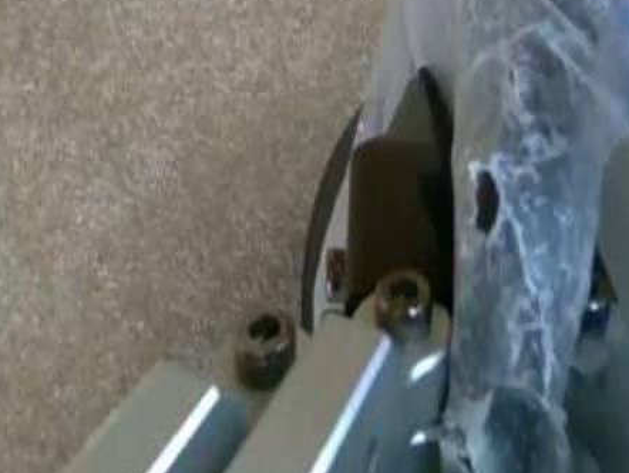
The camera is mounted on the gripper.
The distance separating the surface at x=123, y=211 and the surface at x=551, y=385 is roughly 11.7 inches.
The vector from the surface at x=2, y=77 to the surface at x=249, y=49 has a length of 5.0 inches.
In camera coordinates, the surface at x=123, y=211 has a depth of 14.2 inches.
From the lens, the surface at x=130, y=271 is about 14.0 inches away.
